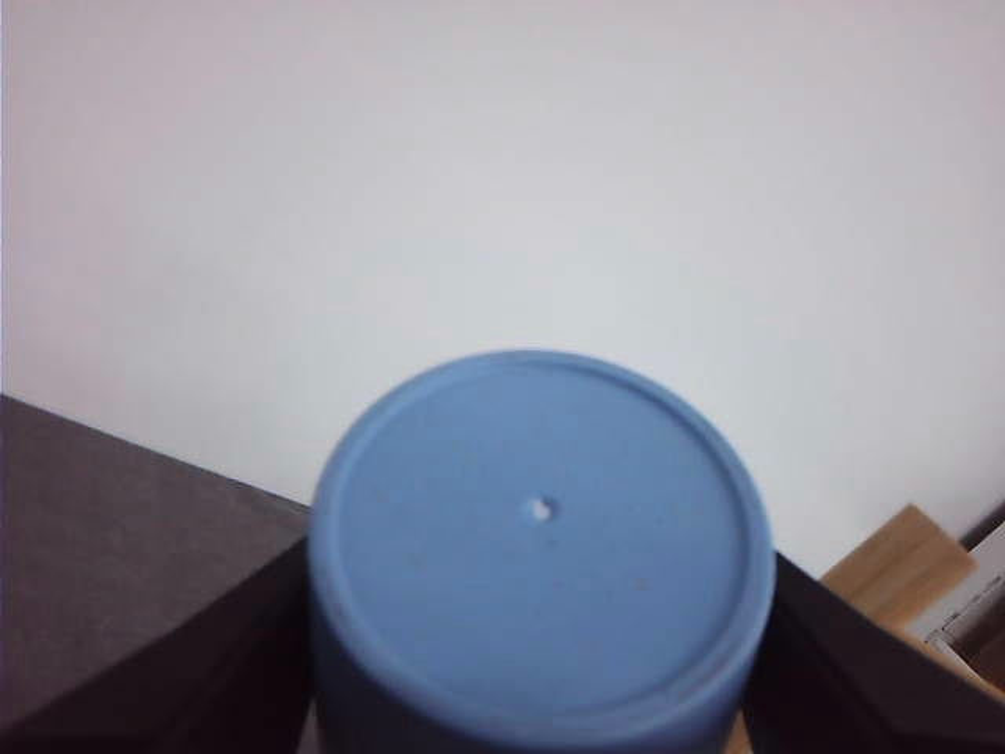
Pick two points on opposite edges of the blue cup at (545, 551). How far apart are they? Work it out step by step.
Real size ≈ 5.4 cm
Edge pixels: (310, 550), (771, 553)
Apparent size = √((771 - 310)² + (553 - 550)²) = 461 px
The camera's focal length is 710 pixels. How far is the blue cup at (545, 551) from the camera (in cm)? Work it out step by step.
Distance = focal length × real size / apparent size = 710 × 5.4 / 461 = 8.3 cm
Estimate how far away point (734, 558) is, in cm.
8.4
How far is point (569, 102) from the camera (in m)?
0.518
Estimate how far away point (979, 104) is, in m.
0.663
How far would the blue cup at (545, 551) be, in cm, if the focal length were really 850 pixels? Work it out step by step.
Distance = focal length × real size / apparent size = 850 × 5.4 / 461 = 10.0 cm
